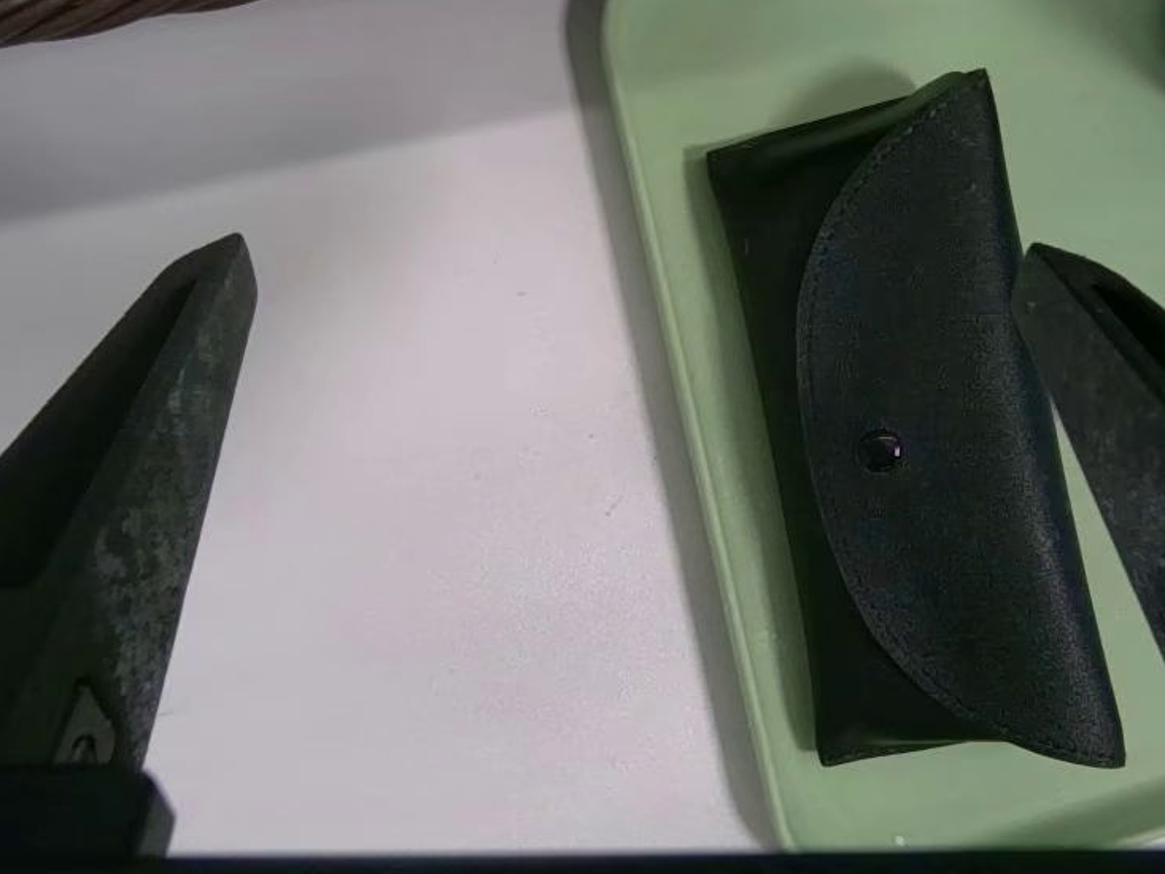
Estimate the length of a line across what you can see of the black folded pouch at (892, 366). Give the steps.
Physical size ≈ 15.9 cm
Endpoints: (842, 115), (969, 741)
Size in pixels = sqrt((969 - 842)^2 + (741 - 115)^2) = 639 px
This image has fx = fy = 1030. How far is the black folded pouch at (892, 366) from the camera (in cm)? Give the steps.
Distance from the camera = focal length * physical size / size in pixels = 1030 * 15.9 / 639 = 25.6 cm
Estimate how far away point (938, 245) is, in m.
0.248
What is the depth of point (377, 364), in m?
0.266
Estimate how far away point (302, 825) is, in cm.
25.5
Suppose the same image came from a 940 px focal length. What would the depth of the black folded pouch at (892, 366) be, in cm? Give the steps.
Distance from the camera = focal length * physical size / size in pixels = 940 * 15.9 / 639 = 23.4 cm
